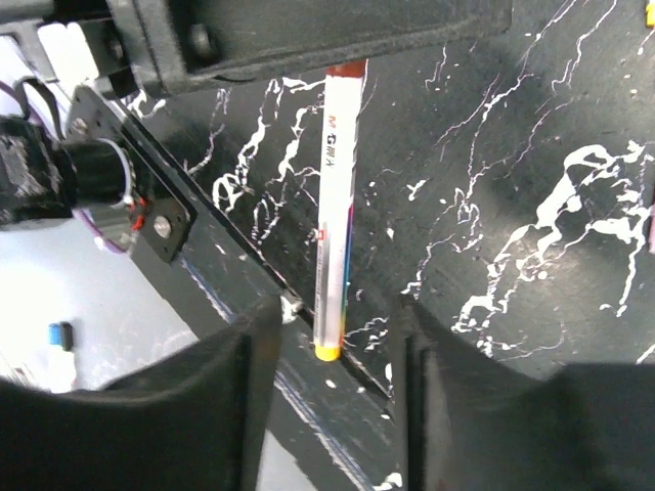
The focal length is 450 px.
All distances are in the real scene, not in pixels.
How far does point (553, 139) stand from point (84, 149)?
0.373m

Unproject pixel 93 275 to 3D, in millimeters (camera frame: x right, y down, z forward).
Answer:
(-274, 36, 540)

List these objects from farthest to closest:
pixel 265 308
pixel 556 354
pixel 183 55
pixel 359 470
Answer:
1. pixel 359 470
2. pixel 556 354
3. pixel 265 308
4. pixel 183 55

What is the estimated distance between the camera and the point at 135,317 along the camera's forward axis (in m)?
0.504

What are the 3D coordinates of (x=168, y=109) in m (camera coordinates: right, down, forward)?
(-0.138, -0.118, 0.397)

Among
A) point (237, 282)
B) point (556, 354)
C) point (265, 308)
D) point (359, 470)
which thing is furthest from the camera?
point (237, 282)

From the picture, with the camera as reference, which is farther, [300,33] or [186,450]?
[300,33]

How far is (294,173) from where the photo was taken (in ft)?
1.087

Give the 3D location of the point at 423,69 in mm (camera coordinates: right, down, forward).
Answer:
(57, -104, 259)

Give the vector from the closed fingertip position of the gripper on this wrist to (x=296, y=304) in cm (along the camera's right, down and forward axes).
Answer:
(-2.7, 2.9, 21.2)

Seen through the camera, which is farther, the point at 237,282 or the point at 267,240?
the point at 237,282

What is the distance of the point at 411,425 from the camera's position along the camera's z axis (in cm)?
11.1

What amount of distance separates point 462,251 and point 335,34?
0.630ft

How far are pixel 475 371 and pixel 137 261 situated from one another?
458 millimetres

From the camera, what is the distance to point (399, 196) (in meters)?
0.285

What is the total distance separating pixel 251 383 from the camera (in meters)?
0.111

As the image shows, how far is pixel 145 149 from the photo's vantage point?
0.428 meters

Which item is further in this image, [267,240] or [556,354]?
[267,240]

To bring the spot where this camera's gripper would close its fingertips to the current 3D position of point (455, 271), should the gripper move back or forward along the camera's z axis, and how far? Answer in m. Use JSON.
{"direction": "forward", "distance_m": 0.123}

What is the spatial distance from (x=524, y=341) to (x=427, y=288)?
6.7 cm

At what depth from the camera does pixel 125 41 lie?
0.290 ft

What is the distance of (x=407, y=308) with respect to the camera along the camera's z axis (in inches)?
4.84

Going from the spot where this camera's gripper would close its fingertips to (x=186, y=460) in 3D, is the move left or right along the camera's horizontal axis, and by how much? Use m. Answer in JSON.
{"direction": "left", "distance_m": 0.024}

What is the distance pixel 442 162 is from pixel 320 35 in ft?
0.583

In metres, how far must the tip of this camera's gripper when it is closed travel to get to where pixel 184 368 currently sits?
0.072

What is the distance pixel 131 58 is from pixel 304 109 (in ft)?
0.767

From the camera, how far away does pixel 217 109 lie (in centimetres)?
36.4
